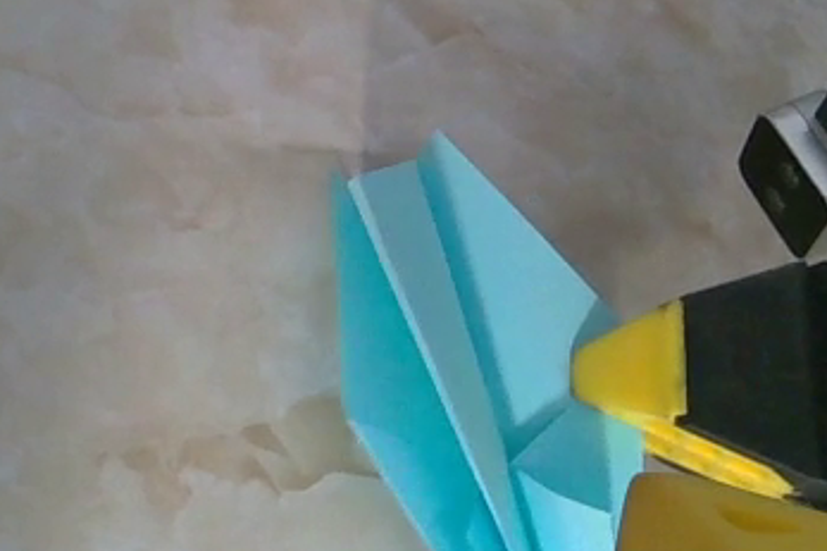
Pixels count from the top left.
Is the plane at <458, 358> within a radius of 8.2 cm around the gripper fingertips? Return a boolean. False
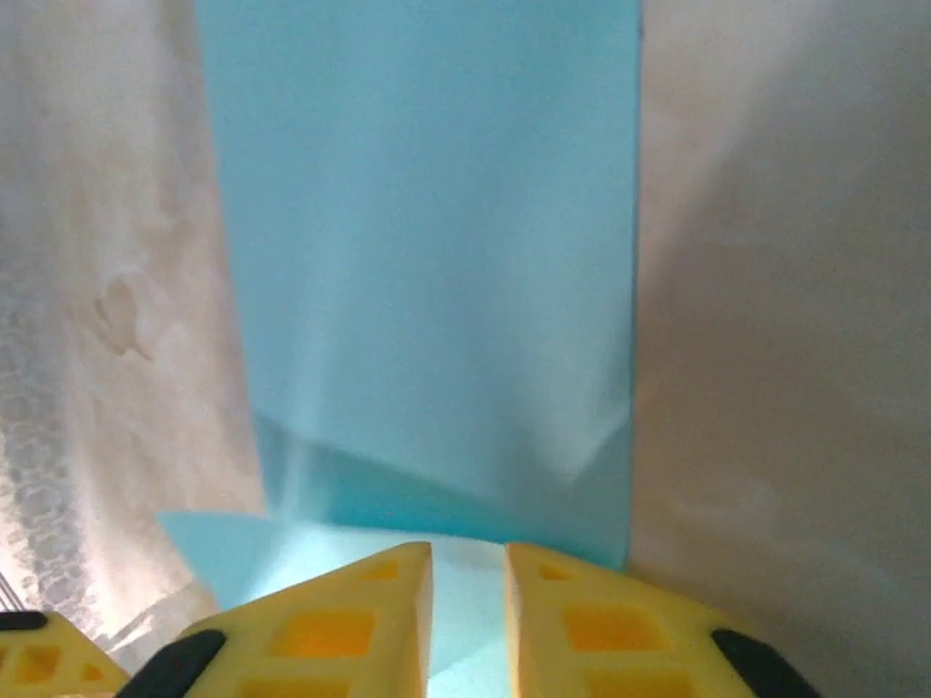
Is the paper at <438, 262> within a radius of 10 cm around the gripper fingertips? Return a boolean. True
